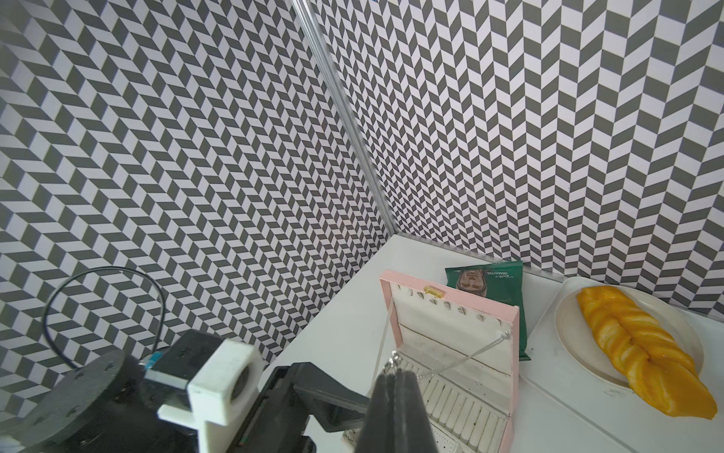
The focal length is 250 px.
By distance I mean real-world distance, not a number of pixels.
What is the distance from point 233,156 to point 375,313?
1.685ft

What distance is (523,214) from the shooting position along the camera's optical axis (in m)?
0.56

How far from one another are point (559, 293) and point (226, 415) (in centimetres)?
63.7

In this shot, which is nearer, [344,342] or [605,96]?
[605,96]

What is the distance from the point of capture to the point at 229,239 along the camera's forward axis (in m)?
0.63

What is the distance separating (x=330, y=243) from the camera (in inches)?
33.22

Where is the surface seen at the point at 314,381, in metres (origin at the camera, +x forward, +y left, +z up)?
(0.201, 0.051, -0.108)

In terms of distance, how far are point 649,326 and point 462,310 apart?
0.34 meters

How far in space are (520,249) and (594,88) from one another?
1.139 feet

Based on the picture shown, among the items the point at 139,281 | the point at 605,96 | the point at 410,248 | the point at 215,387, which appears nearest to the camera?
the point at 215,387

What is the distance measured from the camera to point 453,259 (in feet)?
2.46

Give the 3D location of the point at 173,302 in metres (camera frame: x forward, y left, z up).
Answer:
(0.573, 0.467, -0.142)

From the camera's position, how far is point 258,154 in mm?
630

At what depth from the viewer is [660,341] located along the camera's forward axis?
0.40m

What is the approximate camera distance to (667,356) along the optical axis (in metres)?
0.37

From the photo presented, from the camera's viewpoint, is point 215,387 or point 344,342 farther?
point 344,342

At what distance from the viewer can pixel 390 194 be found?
848 millimetres
